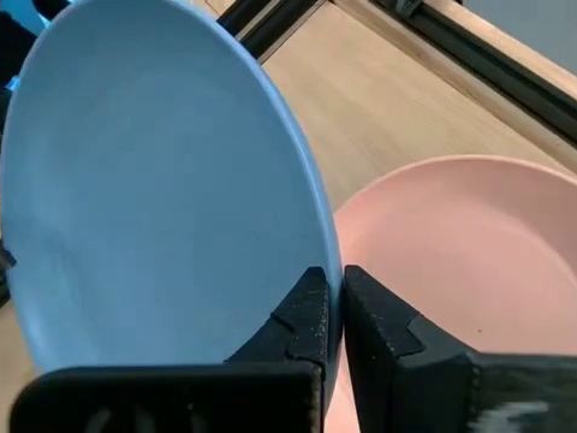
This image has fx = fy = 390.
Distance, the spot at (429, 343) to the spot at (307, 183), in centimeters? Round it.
5
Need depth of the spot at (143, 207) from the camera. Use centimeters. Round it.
16
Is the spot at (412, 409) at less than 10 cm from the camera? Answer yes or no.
Yes.
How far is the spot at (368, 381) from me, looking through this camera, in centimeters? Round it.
8
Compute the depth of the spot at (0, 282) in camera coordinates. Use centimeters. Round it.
51
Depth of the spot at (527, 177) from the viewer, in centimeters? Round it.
21
